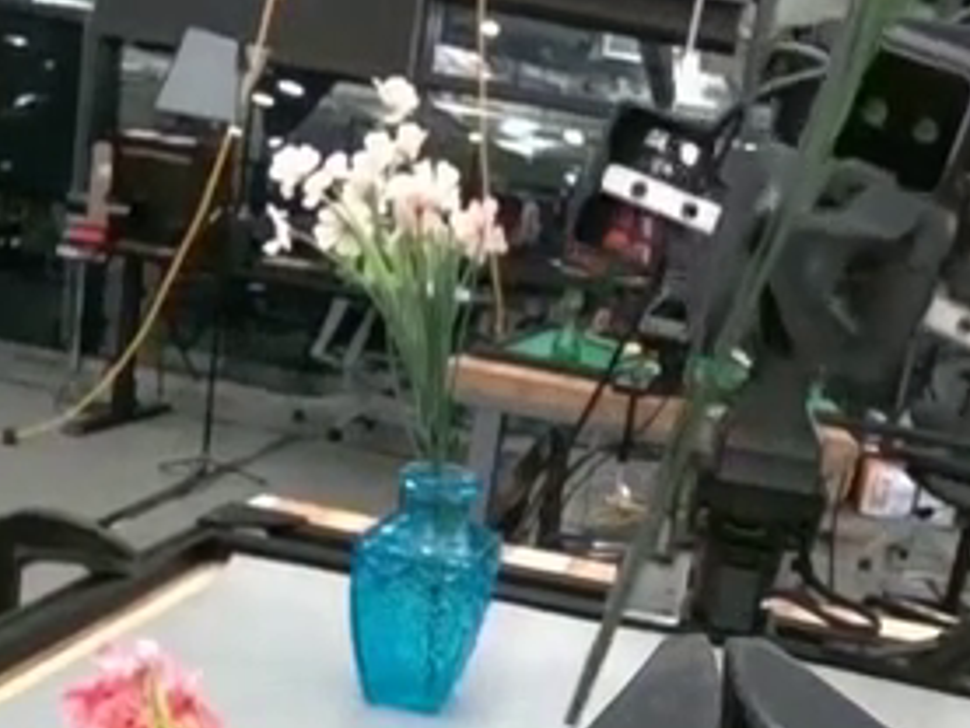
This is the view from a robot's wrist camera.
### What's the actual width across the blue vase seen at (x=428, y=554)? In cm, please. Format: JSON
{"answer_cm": 7.4}

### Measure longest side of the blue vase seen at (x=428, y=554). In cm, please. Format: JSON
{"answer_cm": 13.5}

